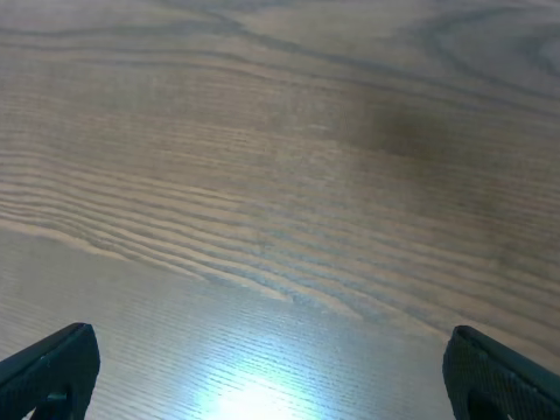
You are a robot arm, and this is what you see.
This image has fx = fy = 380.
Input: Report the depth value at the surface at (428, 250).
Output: 31.0 cm.
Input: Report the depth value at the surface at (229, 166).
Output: 34.8 cm.
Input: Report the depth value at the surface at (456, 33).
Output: 33.5 cm.
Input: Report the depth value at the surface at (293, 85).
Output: 35.1 cm.
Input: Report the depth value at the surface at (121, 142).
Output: 36.9 cm.
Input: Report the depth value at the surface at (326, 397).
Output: 30.4 cm.
